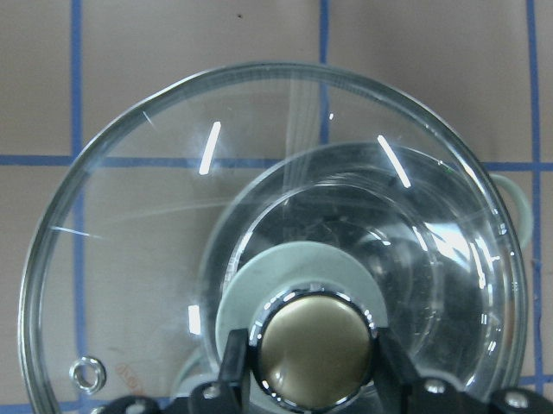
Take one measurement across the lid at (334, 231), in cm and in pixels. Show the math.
Real span ≈ 23.4 cm
Endpoints: (33, 242), (511, 226)
Apparent span = √((511 − 33)² + (242 − 226)²) = 478 px
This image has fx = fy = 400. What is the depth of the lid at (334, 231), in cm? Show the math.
Depth = focal length × real span ÷ apparent span = 400 × 23.4 ÷ 478 = 19.6 cm
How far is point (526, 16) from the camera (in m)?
0.447
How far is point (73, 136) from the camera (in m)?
0.389
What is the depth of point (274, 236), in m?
0.210
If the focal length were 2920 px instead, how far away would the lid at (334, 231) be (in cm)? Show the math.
Depth = focal length × real span ÷ apparent span = 2920 × 23.4 ÷ 478 = 142.9 cm
